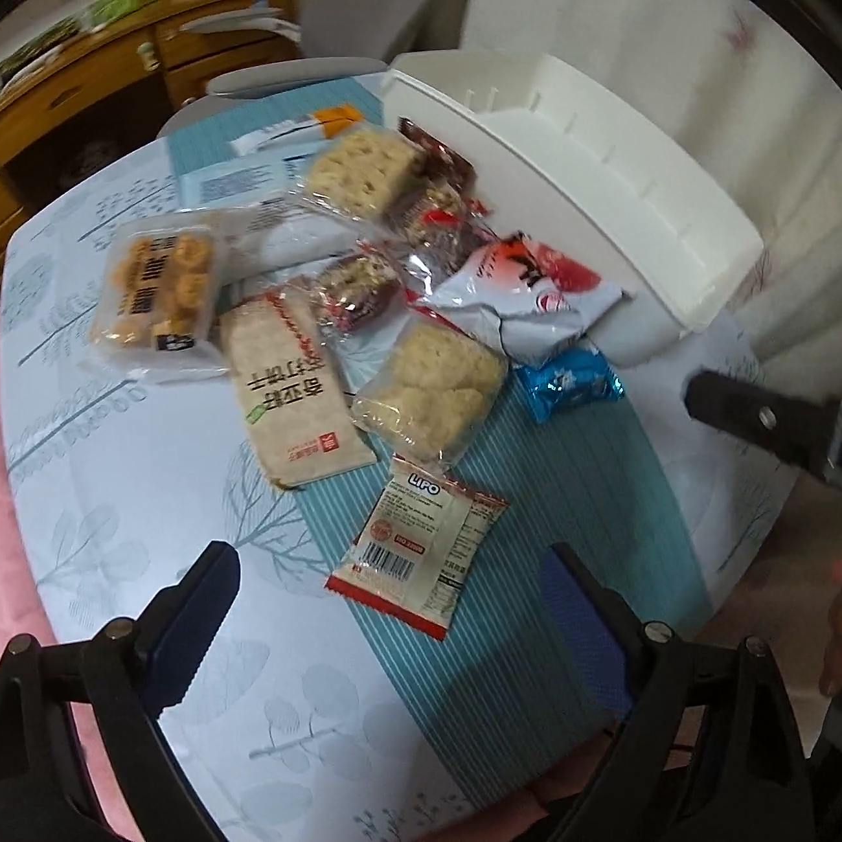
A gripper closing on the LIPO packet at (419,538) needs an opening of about 0.06 m.
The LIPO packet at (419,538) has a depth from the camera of 0.20 m.
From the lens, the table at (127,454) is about 0.22 m away.
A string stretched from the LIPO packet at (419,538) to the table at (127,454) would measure 0.19 m.
